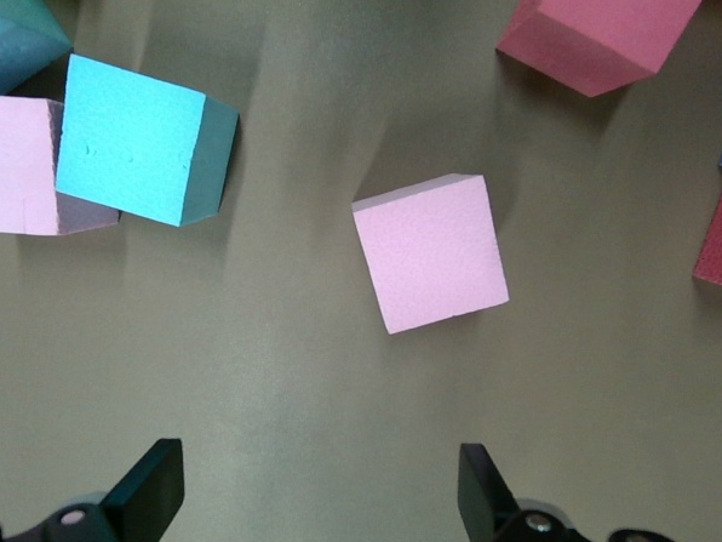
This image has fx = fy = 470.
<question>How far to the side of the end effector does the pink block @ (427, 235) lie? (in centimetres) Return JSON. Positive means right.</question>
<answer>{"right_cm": 4.4}</answer>
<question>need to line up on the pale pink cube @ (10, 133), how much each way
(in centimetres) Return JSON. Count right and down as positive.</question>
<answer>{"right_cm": -14.1, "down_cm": -12.7}</answer>
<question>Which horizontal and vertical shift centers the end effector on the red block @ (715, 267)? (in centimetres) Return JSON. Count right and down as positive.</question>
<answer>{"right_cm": 21.4, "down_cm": -6.6}</answer>
